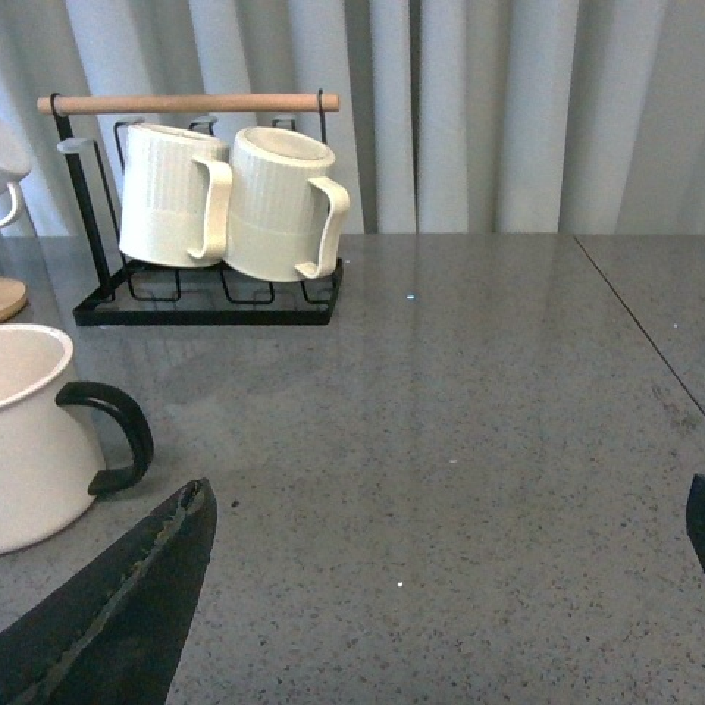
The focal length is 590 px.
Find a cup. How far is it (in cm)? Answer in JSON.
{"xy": [9, 454], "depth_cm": 26.4}
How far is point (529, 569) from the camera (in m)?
0.28
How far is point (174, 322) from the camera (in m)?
0.51
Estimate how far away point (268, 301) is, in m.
0.54
